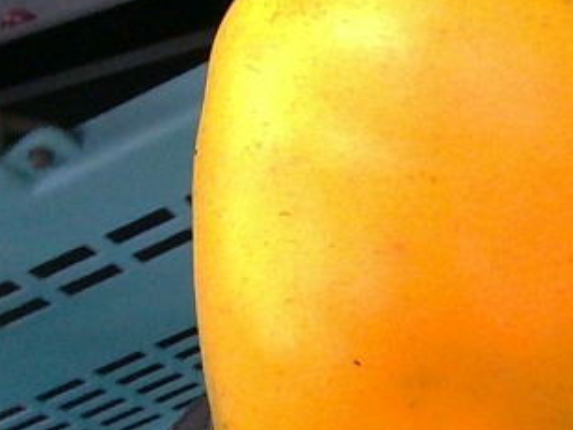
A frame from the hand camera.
Estimate how far from the lens the point at [270, 131] is.
Options: 4 centimeters | 7 centimeters
7 centimeters
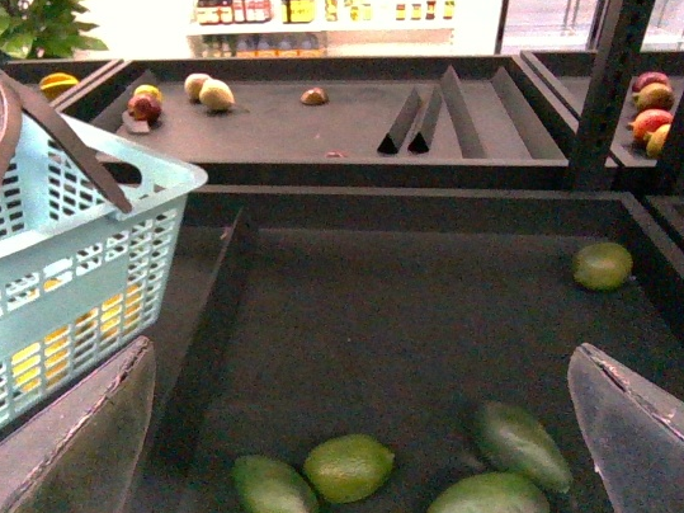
Estimate how far from the lens the point at [278, 333] is.
Options: 16 centimeters | 68 centimeters | 33 centimeters | 141 centimeters
68 centimeters
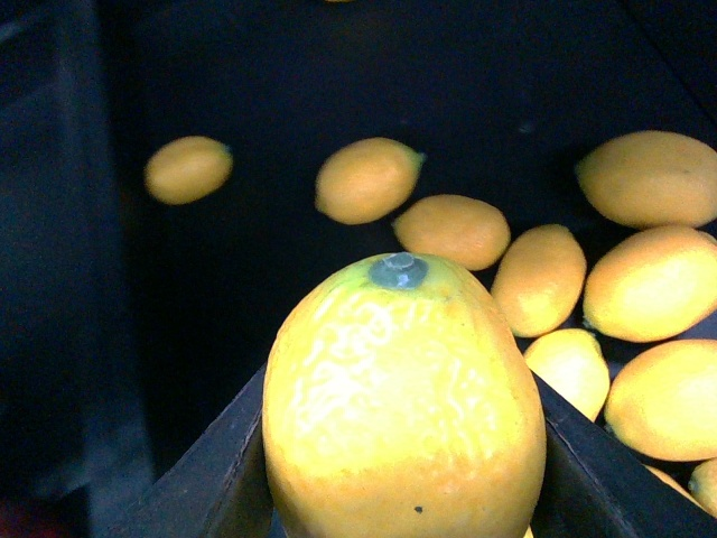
Estimate how far from the lens the lemon at pixel [402, 393] is.
Options: 7 centimeters | 14 centimeters
7 centimeters
